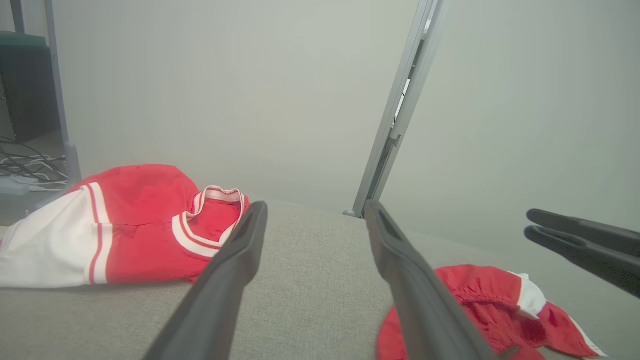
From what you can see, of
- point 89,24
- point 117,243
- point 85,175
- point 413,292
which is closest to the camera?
point 413,292

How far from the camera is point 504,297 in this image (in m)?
0.259

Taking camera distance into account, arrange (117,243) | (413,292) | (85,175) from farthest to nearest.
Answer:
(85,175) → (117,243) → (413,292)

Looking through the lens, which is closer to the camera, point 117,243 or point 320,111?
point 117,243

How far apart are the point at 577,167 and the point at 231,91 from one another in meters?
0.966

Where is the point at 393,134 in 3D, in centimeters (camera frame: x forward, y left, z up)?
(66.5, -20.0, 15.6)

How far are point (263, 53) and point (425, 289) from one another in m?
0.674

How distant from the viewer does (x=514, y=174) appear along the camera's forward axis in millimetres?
672

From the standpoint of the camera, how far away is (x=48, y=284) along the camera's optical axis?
0.204 meters

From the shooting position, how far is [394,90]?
616 millimetres

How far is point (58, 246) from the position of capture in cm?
21.4

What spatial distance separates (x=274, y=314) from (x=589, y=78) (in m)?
0.873

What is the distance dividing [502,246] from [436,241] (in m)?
0.485

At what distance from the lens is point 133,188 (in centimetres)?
30.5

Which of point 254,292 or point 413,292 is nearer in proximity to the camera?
point 413,292

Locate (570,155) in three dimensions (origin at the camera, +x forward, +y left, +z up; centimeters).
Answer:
(63.5, -68.1, 10.0)

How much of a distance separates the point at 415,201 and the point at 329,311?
1.866ft

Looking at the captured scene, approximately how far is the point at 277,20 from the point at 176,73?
0.300 metres

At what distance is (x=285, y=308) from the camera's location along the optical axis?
9.52 inches

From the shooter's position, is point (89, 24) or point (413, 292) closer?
point (413, 292)

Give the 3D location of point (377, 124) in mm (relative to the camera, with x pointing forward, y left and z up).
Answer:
(650, -151, 181)

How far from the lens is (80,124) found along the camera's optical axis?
71.5cm

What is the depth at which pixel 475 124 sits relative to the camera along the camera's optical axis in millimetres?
632
